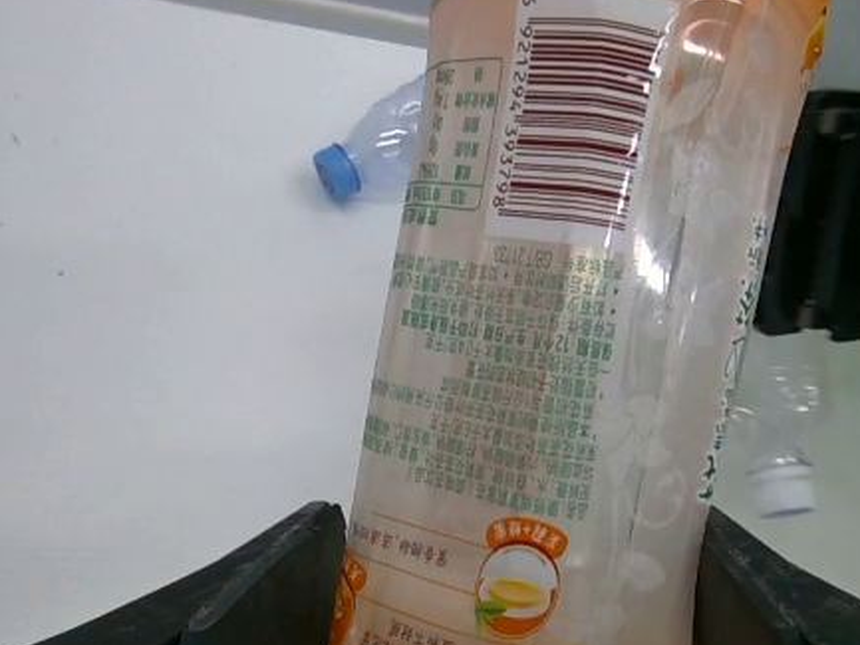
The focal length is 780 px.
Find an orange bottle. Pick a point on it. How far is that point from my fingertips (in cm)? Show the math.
Where the fingertips would meet: pixel (513, 514), depth ≈ 14.9 cm
Orange bottle: pixel (620, 82), depth ≈ 10.8 cm
Ahead = object depth - fingertip depth = 10.8 - 14.9 = -4.1 cm
Right of the fingertips ≈ 1.7 cm
Down from the fingertips ≈ -6.5 cm
Total distance = √(ahead² + right² + down²) = √((-4.1)² + 1.7² + (-6.5)²) = 7.9 cm
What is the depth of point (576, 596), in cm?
11.0
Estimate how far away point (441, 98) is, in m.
0.117
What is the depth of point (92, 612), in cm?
35.5
